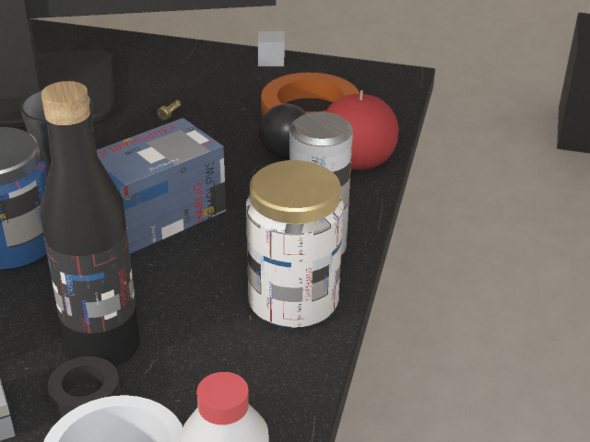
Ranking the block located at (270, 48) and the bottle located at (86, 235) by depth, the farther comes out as the block.
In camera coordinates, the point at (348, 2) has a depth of 340 cm.
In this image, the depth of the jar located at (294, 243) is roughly 71 cm.
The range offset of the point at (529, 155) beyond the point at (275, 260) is 184 cm.
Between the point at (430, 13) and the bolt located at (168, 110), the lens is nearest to the bolt located at (168, 110).
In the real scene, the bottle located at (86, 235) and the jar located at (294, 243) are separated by 16 cm, point to point.
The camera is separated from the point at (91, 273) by 67 cm.
